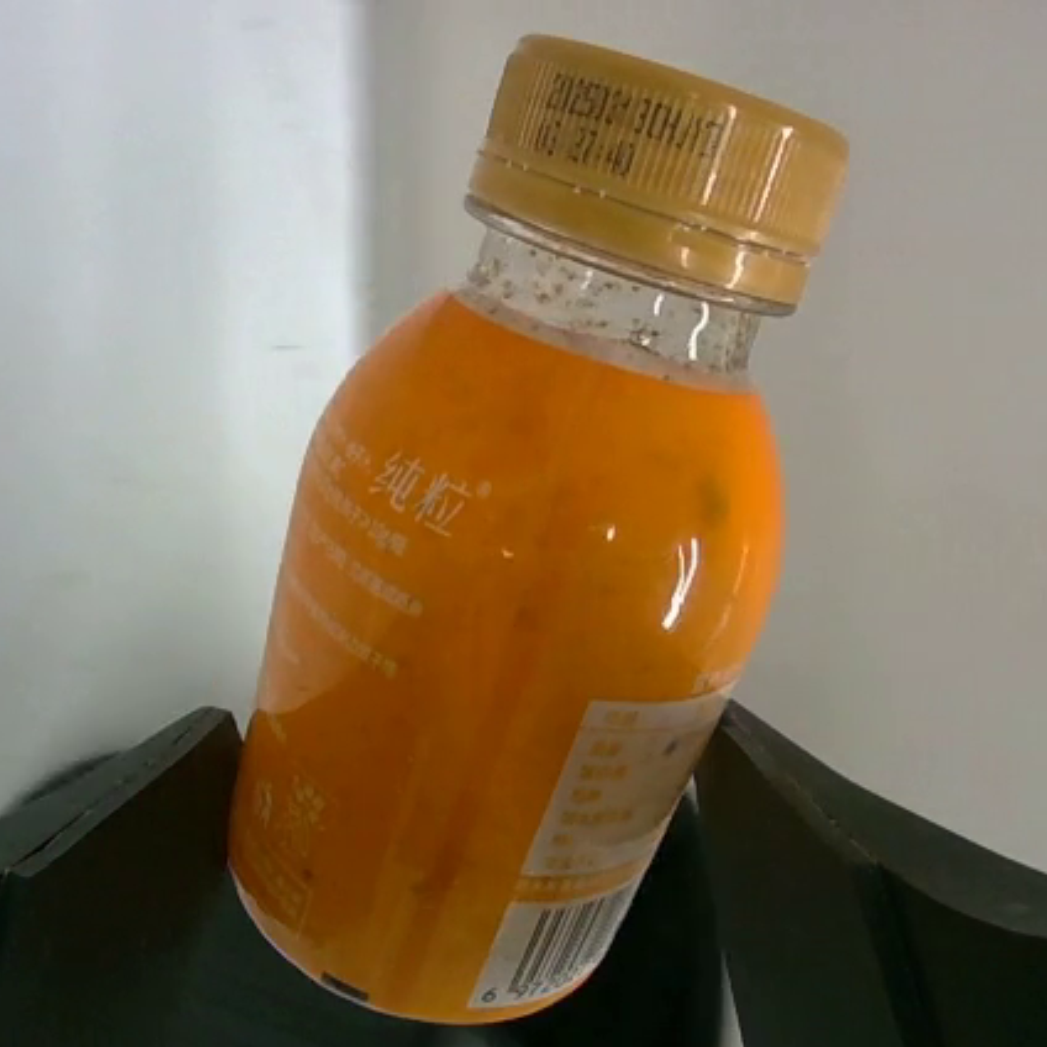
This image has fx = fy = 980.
the orange bottle span across (inches):
2
the orange bottle distance to camera (inches):
4
